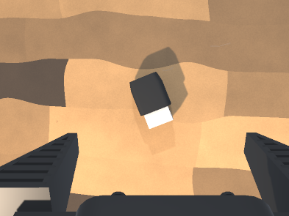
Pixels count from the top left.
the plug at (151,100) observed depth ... 21.4 cm.
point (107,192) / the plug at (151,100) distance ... 7.4 cm.
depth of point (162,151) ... 22.9 cm.
